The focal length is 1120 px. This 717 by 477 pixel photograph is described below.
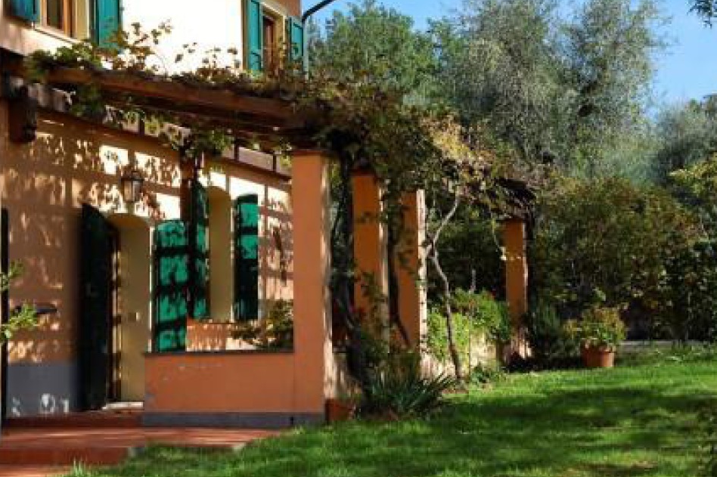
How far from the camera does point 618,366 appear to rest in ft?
59.4

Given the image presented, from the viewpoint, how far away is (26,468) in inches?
323

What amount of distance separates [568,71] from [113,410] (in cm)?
1779

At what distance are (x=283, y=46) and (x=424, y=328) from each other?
12.4ft

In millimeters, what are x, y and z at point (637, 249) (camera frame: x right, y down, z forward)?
(4806, 183, 19240)

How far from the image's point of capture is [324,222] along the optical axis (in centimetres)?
1030

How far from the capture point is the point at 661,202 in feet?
64.1

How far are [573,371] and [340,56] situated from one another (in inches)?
249

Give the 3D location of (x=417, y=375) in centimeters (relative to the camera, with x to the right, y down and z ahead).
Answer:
(56, 130, 1061)

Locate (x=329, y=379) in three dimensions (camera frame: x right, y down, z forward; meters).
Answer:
(-0.27, 1.29, 10.16)

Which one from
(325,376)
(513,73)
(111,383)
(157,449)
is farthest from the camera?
(513,73)

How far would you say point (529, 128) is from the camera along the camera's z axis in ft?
85.1

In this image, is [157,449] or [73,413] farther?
[73,413]

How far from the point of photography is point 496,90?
2612cm

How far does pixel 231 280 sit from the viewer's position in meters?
14.8

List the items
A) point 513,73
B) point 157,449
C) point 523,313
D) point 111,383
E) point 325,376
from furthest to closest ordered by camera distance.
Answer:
point 513,73, point 523,313, point 111,383, point 325,376, point 157,449

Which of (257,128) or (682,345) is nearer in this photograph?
(257,128)

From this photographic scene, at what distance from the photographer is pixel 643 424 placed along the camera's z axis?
9.98m

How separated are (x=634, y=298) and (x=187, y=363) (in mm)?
11714

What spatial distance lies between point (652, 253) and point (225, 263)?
8237 mm

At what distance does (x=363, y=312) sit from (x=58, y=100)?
373cm

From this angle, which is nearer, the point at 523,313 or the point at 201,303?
the point at 201,303

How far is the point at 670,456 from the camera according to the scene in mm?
8220
